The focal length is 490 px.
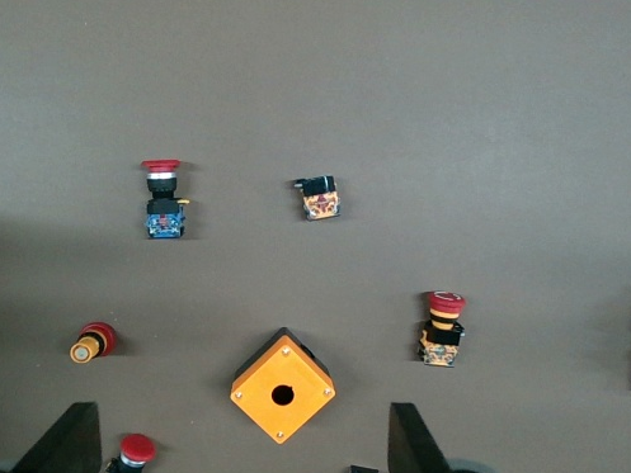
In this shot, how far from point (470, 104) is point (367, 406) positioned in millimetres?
341

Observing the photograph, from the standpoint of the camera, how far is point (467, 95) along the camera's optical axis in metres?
0.518

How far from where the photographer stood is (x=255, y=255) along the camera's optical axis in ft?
1.696

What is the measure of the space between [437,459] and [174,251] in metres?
0.431

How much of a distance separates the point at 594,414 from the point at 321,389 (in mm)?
329

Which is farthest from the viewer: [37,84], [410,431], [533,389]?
[533,389]

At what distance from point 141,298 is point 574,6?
1.762 ft

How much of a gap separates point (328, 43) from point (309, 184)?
5.71 inches

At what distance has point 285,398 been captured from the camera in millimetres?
478

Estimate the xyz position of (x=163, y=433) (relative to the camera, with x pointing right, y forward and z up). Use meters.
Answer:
(-0.169, 0.529, -0.219)

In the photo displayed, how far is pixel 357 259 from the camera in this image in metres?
0.527

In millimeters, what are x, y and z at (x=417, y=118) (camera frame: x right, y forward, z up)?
(104, 516, 121)

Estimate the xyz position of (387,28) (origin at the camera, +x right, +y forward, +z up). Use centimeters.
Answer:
(7.2, 50.4, 20.9)

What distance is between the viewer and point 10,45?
47.4cm

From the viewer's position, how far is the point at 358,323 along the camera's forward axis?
0.535 m

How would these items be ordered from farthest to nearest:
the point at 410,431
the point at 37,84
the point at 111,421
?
1. the point at 111,421
2. the point at 37,84
3. the point at 410,431

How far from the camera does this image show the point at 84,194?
49.5 cm

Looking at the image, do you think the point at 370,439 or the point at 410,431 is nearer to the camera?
the point at 410,431

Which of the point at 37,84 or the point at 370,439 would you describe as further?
the point at 370,439

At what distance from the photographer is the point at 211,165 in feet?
1.651

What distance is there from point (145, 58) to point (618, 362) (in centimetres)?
60.6

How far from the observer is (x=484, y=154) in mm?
526
